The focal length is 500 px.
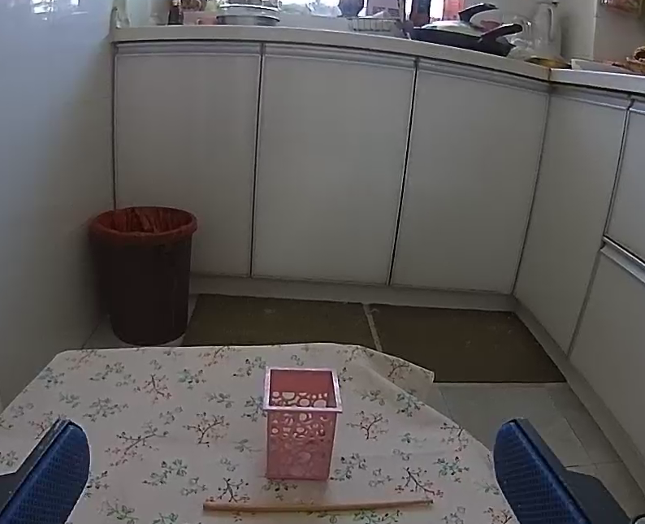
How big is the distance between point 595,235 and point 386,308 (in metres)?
0.665

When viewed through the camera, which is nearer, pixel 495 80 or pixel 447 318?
pixel 495 80

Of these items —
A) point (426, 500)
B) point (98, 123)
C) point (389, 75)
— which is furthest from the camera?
point (389, 75)

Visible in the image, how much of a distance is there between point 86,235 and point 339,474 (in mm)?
921

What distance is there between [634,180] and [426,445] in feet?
2.442

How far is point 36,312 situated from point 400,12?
147.4 centimetres

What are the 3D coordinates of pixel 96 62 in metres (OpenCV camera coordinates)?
(-0.546, -0.496, 1.073)

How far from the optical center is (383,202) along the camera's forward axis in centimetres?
137.6

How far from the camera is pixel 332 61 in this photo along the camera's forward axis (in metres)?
1.227

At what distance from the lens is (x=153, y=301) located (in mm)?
1157

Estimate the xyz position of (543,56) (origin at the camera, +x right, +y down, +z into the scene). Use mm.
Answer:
(761, -708, 1502)

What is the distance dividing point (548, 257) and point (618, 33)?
90.1 cm

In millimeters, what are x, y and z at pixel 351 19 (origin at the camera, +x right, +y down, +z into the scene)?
(115, -894, 1694)

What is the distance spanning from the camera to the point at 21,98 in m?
0.752

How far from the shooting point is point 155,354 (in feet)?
2.267

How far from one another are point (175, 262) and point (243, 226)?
0.923ft

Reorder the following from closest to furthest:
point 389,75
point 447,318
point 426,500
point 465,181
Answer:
point 426,500 < point 389,75 < point 465,181 < point 447,318

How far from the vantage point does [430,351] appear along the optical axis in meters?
1.295

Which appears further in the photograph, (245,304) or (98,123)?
(245,304)

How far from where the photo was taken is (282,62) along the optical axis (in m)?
1.222

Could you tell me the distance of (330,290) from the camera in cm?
148.9

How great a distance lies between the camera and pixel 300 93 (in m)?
1.253
